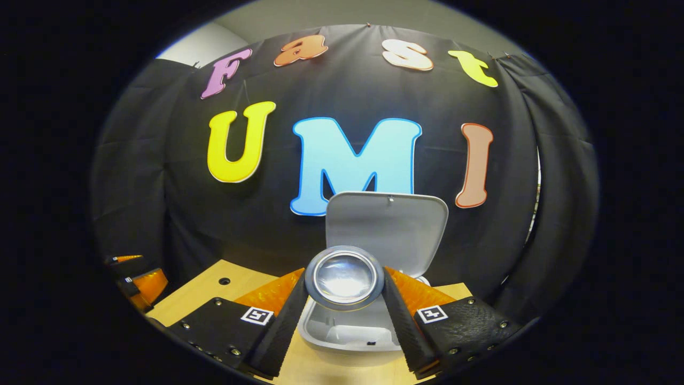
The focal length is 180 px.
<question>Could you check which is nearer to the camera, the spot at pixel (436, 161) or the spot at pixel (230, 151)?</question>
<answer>spot at pixel (436, 161)</answer>
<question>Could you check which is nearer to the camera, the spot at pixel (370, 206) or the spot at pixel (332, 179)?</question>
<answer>spot at pixel (370, 206)</answer>
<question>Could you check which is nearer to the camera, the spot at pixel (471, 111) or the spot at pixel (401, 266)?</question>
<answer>spot at pixel (401, 266)</answer>
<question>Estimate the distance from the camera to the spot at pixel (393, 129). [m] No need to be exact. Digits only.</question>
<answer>0.41</answer>
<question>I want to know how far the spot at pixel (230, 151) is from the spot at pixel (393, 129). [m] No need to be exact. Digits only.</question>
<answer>0.52</answer>
